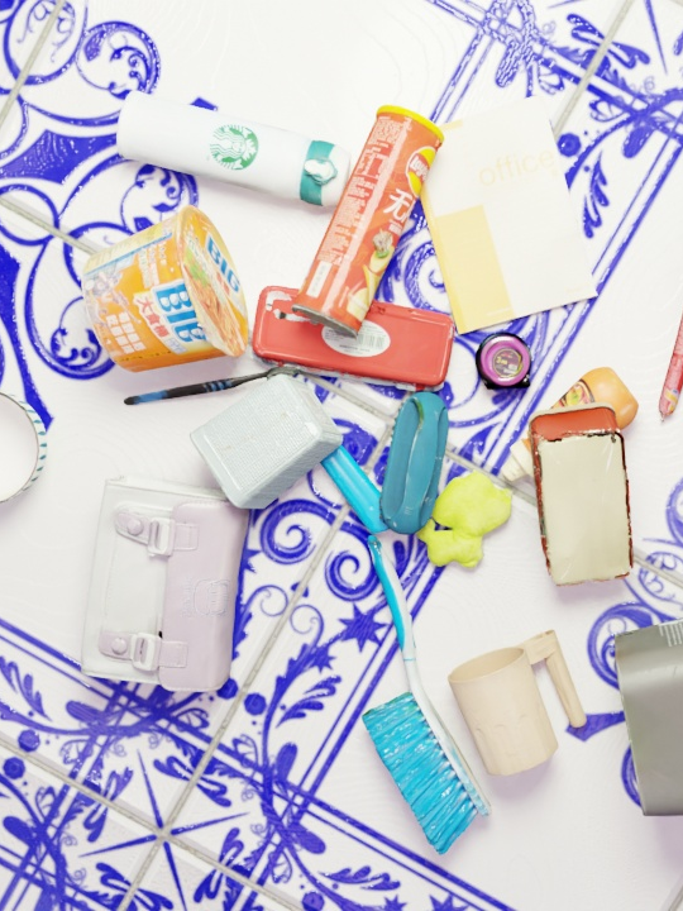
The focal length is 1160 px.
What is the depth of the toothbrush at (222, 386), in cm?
117.1
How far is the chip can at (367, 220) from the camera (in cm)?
110.8
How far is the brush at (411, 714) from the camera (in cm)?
118.0
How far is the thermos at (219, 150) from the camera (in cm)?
113.5
